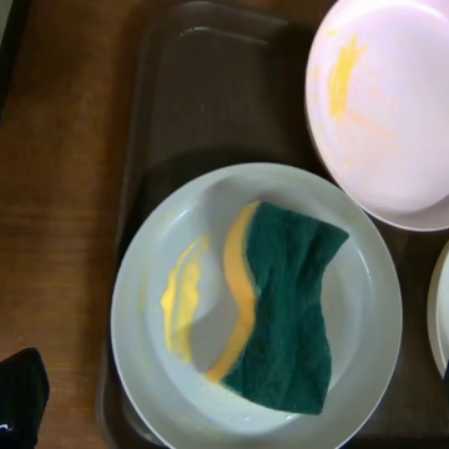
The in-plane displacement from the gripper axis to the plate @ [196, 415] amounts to 31 millimeters left and 136 millimeters down.
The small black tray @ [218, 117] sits 213 millimeters from the gripper's fingertips.
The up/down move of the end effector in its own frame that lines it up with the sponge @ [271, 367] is 97 millimeters down.
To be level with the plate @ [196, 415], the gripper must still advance 96 millimeters.
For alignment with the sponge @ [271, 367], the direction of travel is right.
